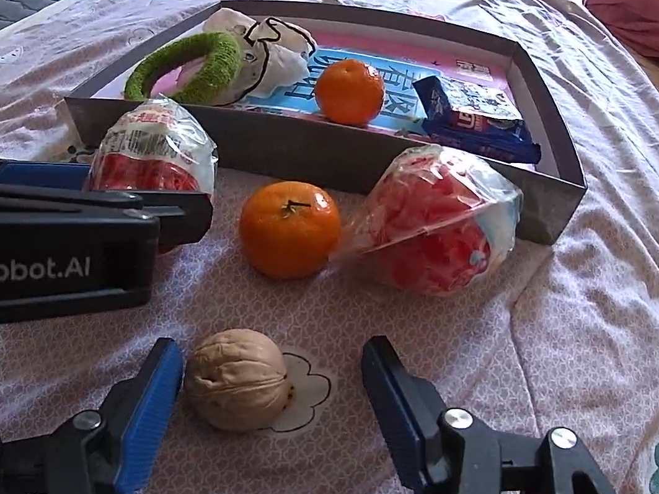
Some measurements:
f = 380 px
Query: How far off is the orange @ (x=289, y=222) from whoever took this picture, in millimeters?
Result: 132
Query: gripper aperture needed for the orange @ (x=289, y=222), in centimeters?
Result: 3.7
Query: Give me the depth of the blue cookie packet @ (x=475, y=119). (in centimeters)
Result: 16.7
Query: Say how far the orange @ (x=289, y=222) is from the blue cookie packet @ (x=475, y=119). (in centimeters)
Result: 11.8
